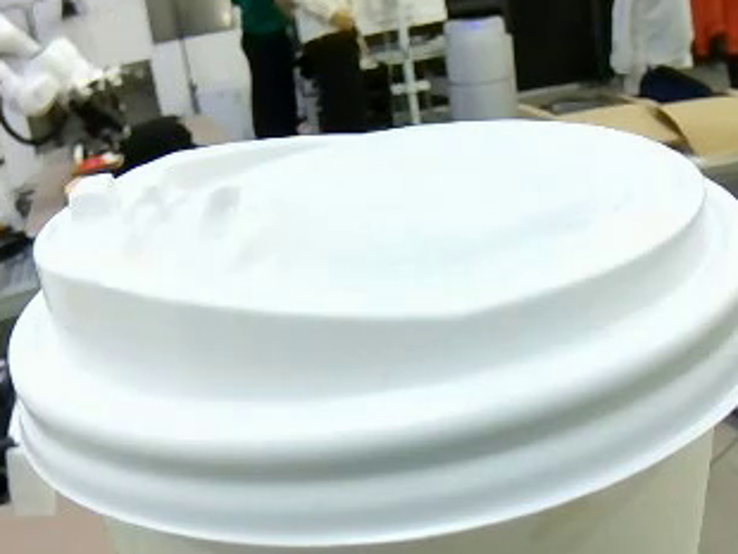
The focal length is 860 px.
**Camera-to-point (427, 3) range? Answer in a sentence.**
The camera is 508 centimetres from point (427, 3).

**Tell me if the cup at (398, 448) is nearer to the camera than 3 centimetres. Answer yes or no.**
no

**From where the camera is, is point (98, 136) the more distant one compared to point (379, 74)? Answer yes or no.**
no

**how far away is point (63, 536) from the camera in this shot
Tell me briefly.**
Depth: 82 centimetres.

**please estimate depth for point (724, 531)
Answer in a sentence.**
It's about 189 centimetres away.

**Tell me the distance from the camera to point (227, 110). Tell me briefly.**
Depth: 588 centimetres.

